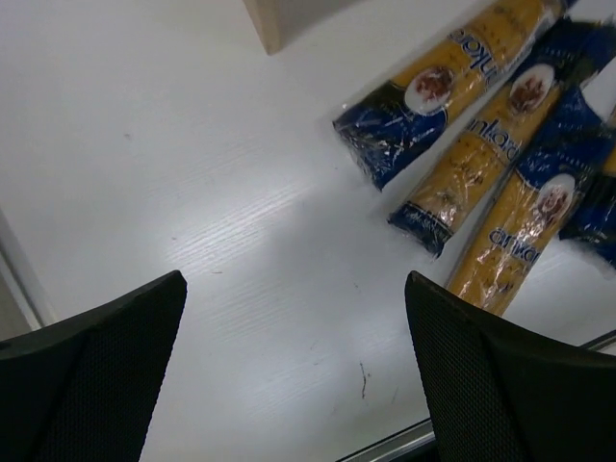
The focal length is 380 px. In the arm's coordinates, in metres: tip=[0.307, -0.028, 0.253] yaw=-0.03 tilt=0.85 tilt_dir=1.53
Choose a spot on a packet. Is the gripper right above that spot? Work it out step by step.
Packet: pixel (574, 52)
Going straight down, the gripper lands at: (299, 241)
Error right in the picture ≈ 0.259 m
Error up in the picture ≈ 0.184 m
Picture right, in the arm's axes = (cos(yaw), sin(yaw)) = (cos(-0.03), sin(-0.03)) = (1.000, -0.030)
Picture up, in the arm's axes = (-sin(yaw), cos(yaw)) = (0.030, 1.000)
Move = error right × picture right + error up × picture up = 0.259 × (1.000, -0.030) + 0.184 × (0.030, 1.000) = (0.265, 0.176) m
Target = tip + move = (0.307, -0.028) + (0.265, 0.176) = (0.572, 0.148) m
Length of the move = √(0.265² + 0.176²) = 0.318 m
Lined up (within 0.02 m)? 0.318 ≥ 0.02, so no
